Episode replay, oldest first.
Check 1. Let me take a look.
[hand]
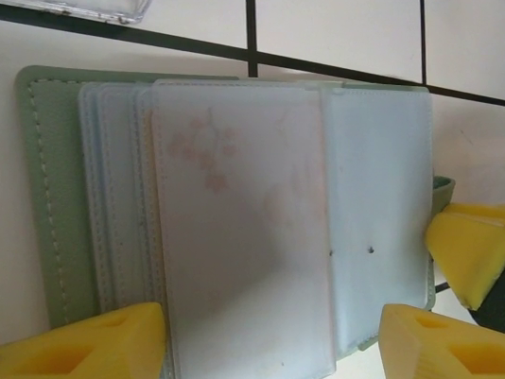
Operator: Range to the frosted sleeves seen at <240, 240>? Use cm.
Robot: 10.6
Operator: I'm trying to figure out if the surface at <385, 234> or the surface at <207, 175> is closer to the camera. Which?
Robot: surface at <207, 175>
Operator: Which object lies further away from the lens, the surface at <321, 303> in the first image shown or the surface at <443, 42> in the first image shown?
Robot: surface at <443, 42> in the first image shown
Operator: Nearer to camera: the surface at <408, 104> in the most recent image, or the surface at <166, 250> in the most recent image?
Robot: surface at <166, 250> in the most recent image
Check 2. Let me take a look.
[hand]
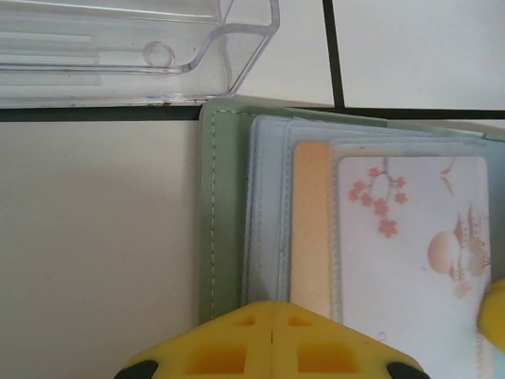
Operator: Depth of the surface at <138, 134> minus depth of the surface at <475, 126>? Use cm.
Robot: -4.8
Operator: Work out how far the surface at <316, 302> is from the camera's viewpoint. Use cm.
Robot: 9.6
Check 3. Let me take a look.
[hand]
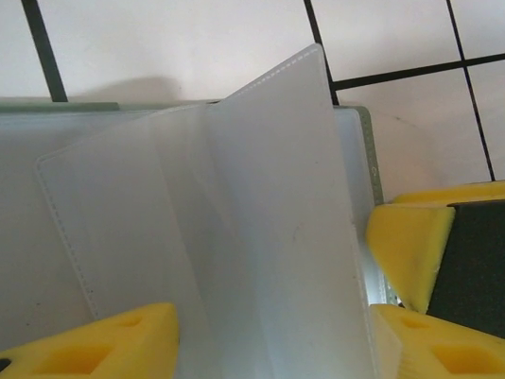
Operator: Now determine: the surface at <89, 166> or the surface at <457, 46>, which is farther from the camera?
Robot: surface at <457, 46>
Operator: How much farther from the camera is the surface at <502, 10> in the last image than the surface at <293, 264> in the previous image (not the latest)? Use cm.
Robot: 12.9
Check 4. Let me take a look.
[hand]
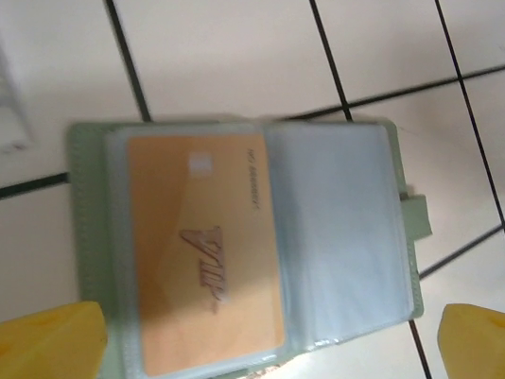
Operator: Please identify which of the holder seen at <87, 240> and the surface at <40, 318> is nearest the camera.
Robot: surface at <40, 318>
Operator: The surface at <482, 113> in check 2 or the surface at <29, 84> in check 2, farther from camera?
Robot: surface at <482, 113> in check 2
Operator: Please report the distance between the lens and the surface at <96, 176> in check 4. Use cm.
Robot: 13.8
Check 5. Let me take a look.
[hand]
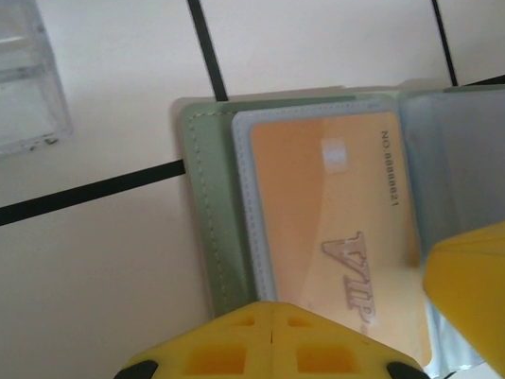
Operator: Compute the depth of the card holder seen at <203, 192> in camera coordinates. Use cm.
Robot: 10.0
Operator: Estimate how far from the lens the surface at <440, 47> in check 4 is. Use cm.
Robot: 22.9
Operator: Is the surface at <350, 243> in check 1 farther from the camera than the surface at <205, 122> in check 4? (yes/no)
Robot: no
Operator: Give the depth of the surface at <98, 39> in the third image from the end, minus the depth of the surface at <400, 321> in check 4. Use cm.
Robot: -7.6
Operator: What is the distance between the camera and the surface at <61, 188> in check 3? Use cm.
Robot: 9.8
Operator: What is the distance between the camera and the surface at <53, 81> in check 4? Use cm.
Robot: 13.7
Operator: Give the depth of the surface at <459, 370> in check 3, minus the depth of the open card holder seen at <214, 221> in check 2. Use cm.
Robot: -2.3
